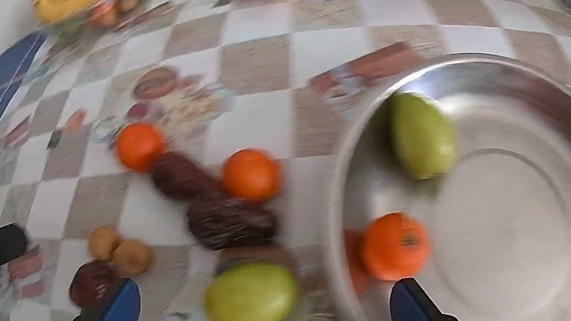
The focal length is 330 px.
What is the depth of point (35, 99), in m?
0.354
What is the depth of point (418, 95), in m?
0.175
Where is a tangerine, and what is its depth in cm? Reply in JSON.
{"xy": [138, 144], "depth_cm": 22.4}
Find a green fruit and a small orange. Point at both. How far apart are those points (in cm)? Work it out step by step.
Green fruit: pixel (248, 299), depth ≈ 15.5 cm
Small orange: pixel (251, 174), depth ≈ 18.9 cm
Difference across the image ≈ 6.3 cm
Depth difference = 18.9 − 15.5 = 3.4 cm
Distance = √(difference across the image² + depth difference²) = √(6.3² + 3.4²) = 7.2 cm
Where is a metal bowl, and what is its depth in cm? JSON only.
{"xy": [534, 223], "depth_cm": 15.4}
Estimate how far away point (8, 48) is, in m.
0.531
